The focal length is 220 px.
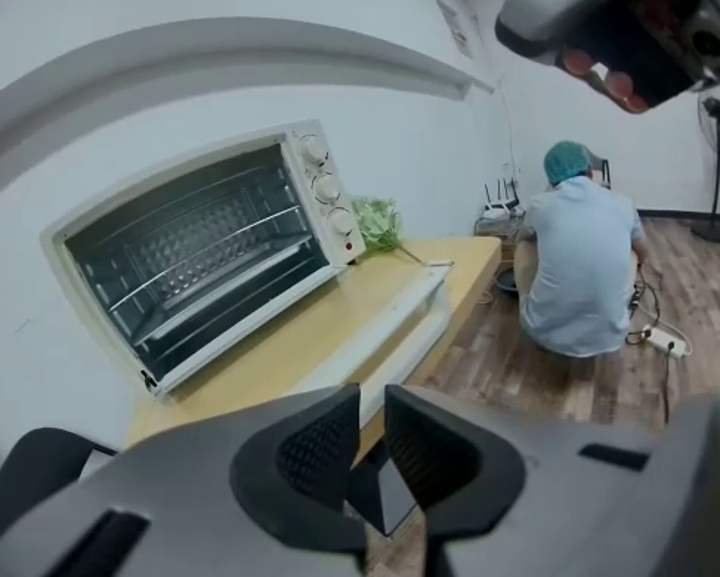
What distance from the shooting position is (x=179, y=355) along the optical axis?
0.927ft

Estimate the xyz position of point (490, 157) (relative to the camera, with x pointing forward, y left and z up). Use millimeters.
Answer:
(1726, -1235, 1250)

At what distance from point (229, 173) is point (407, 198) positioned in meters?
0.96

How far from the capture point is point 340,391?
0.10 meters

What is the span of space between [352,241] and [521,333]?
1.06 m

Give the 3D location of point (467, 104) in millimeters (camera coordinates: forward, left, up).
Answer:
(1439, -912, 1589)

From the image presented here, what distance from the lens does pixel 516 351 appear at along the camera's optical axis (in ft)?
2.97

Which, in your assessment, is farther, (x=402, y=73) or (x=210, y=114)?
(x=402, y=73)

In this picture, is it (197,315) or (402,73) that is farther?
(402,73)

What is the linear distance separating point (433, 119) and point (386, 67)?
457 millimetres

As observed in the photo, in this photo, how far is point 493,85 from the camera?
1524 millimetres

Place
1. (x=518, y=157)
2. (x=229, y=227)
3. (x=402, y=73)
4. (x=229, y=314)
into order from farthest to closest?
1. (x=518, y=157)
2. (x=402, y=73)
3. (x=229, y=227)
4. (x=229, y=314)

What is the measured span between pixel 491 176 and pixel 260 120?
6.725 ft

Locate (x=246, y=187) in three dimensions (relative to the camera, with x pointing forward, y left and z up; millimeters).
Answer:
(453, 262, 226)

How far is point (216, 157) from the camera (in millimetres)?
244

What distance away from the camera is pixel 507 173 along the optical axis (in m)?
1.96

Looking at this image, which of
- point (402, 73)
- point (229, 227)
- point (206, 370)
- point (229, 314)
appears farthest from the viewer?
point (402, 73)

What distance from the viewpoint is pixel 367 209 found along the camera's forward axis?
0.44m

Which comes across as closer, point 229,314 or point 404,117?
point 229,314

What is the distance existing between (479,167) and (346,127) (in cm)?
144.3

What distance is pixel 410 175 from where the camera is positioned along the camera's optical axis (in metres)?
1.08

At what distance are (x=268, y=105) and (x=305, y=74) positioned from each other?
9.17 inches

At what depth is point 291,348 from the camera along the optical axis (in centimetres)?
27.5
